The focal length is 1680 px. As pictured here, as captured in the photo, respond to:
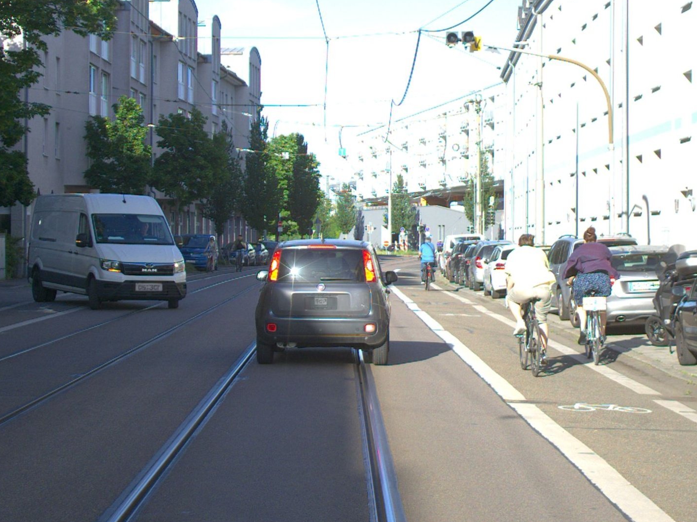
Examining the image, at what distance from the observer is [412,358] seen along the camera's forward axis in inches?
854

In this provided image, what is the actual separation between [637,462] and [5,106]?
2649cm

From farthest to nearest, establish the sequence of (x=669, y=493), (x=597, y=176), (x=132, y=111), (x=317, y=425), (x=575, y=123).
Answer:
1. (x=132, y=111)
2. (x=575, y=123)
3. (x=597, y=176)
4. (x=317, y=425)
5. (x=669, y=493)

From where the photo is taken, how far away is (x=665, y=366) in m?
21.3

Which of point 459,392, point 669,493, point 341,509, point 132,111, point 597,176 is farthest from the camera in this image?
point 132,111

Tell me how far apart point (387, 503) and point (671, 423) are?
5.80m

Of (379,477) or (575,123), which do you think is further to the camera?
(575,123)

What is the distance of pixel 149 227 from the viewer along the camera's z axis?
38.0 metres

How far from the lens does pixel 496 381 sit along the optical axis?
1880 cm

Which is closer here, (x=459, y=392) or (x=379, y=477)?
(x=379, y=477)

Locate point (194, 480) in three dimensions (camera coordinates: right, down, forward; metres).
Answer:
(-0.97, 1.38, 10.60)

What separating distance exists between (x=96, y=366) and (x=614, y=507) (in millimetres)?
10718

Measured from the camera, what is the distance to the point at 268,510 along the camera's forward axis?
9.41 m

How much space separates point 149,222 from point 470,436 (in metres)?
25.7

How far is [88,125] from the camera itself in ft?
233

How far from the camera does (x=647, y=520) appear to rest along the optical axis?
950cm

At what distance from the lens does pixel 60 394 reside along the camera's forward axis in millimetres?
16419

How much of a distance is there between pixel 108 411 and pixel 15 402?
1315mm

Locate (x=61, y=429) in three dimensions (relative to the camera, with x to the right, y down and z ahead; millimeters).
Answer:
(-2274, 1324, 13313)

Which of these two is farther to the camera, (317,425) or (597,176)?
(597,176)

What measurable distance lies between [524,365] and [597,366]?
957 mm

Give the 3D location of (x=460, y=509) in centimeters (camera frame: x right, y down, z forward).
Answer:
(64, 140, 953)

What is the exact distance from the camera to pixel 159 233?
3791 cm
